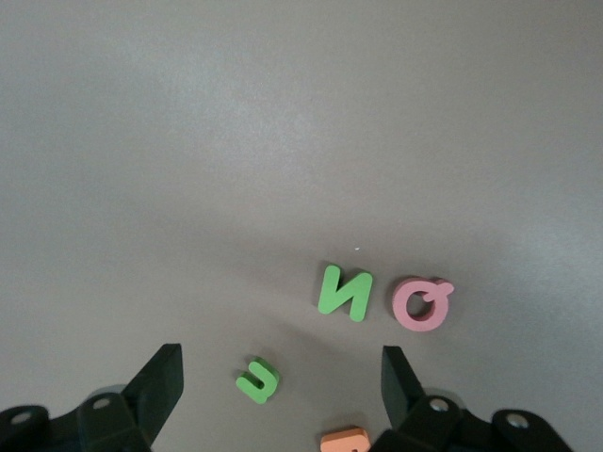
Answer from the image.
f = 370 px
is the orange letter seen at (346, 439) left of the jaws
Yes or no?
=> no
How far should the end effector advance along its axis to be level with the orange letter seen at (346, 439)? Give it in cm. Digits only.
=> 6.7
up or down in the picture so the gripper points at the orange letter seen at (346, 439)
=> down
